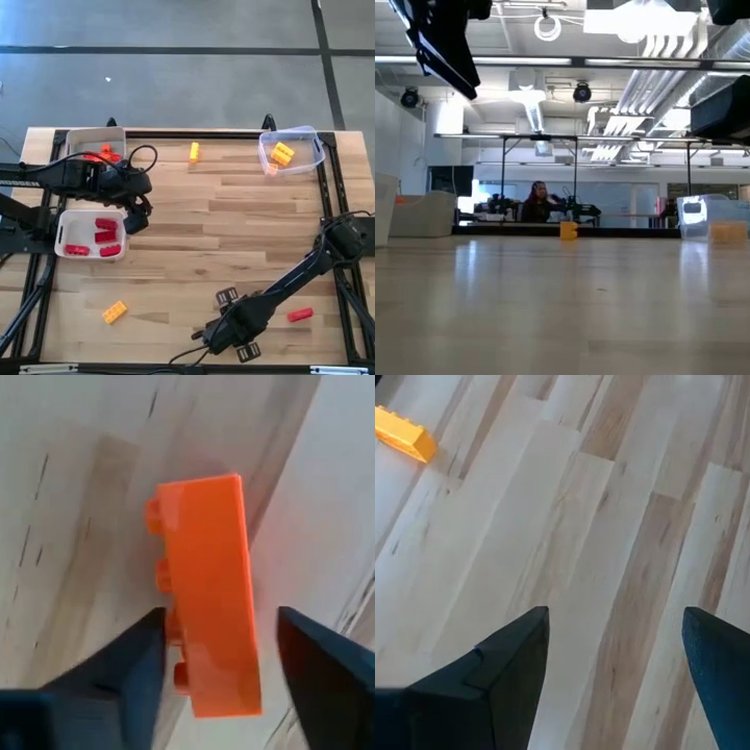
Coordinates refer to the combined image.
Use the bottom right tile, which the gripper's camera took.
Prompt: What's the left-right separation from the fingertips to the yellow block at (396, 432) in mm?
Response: Left by 194 mm.

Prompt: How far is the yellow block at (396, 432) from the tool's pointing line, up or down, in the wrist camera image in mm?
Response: Up by 66 mm.

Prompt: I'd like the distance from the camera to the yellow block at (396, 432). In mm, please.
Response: 314 mm.

